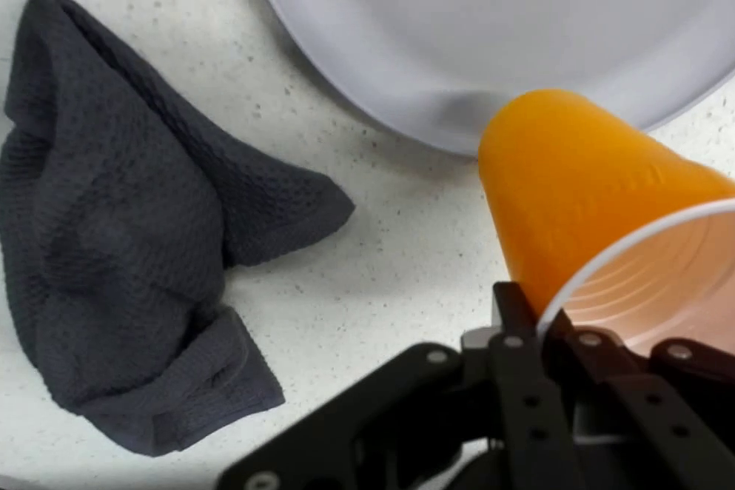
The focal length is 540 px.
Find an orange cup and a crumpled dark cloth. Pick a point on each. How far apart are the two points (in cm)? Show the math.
Orange cup: at (581, 163), depth ≈ 16.0 cm
Crumpled dark cloth: at (108, 237), depth ≈ 22.4 cm
Difference in the image plane ≈ 17.9 cm
Depth difference = 22.4 - 16.0 = 6.4 cm
Straight-line distance = sqrt(difference in the image plane^2 + depth difference^2) = sqrt(17.9^2 + 6.4^2) = 19.0 cm
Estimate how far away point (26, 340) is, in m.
0.277
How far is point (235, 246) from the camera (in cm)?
28.5
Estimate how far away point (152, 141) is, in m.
0.224
